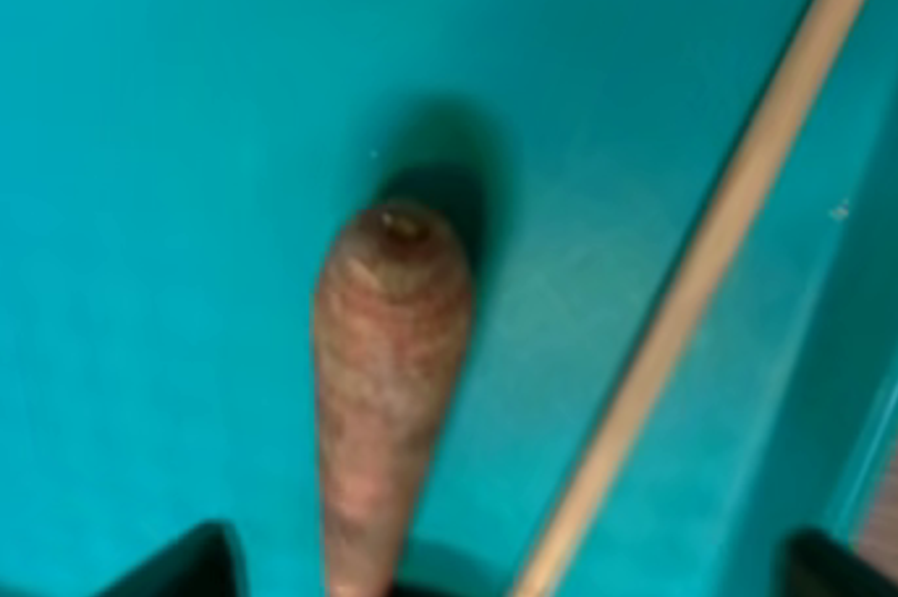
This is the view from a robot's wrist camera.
Does the TCP fall short of the carrot after 20 millimeters along its heading? Write 1 for yes and 0 for no.
1
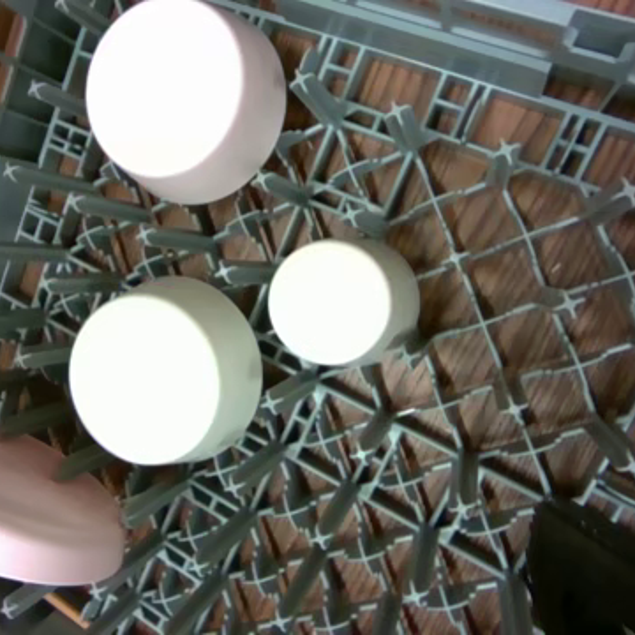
Does the TCP fall short of the dish rack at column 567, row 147 after 200 millimeters along its heading? Write 1 for yes and 0 for no.
1
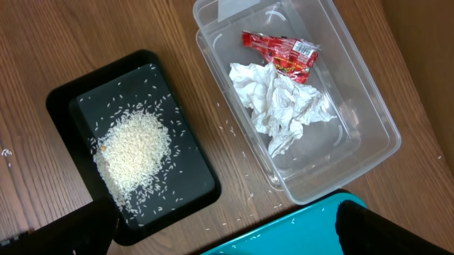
Does the TCP fall short of the teal tray at column 300, row 234 after 420 millimeters along its heading? Write 1 for yes and 0 for no.
0
